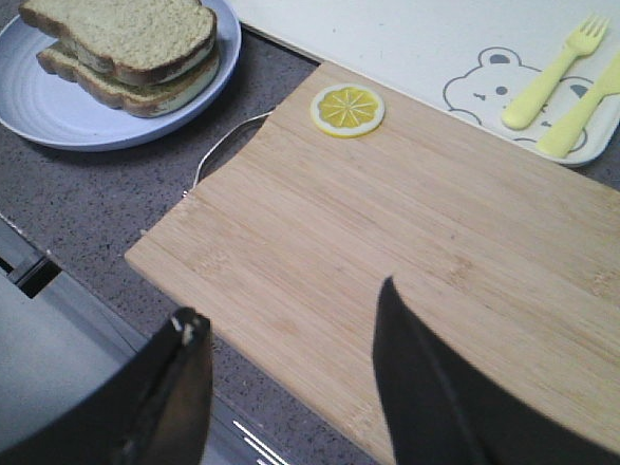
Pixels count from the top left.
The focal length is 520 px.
Question: How far is the tray @ column 389, row 21 from where the fingertips are? Round it. Reply in plain English.
Answer: Measured from the fingertips, the tray @ column 389, row 21 is 44 cm away.

Question: After going 10 cm forward, am I still short of the yellow lemon slice @ column 348, row 110? Yes or no?
Answer: yes

Question: Across and up/down, how far is the bread @ column 120, row 13 from where the TCP is pointing? Round it. Reply in plain English.
Answer: Aligning the claw with the bread @ column 120, row 13 in the end effector's frame takes 14 cm to the left and 6 cm up.

Question: How far is it, along the gripper's heading, from the fingertips to the bread @ column 120, row 13? Round it. Reply in plain English.
Answer: Along where the gripper points, the separation between its tips and the bread @ column 120, row 13 is 37 cm.

Question: How far left/right must the TCP travel to sit in line with the yellow lemon slice @ column 348, row 110? Round it. Reply in plain English.
Answer: The left-right offset of the yellow lemon slice @ column 348, row 110 with respect to the end effector is 5 cm to the right.

